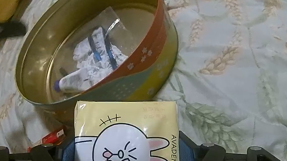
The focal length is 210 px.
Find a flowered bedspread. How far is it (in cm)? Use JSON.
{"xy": [261, 16], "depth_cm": 21.9}
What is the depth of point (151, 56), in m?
0.21
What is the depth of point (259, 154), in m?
0.08
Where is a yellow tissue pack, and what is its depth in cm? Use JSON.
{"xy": [127, 137], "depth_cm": 11.8}
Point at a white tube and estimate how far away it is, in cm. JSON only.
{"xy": [74, 82], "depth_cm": 28.8}
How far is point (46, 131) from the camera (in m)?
0.28
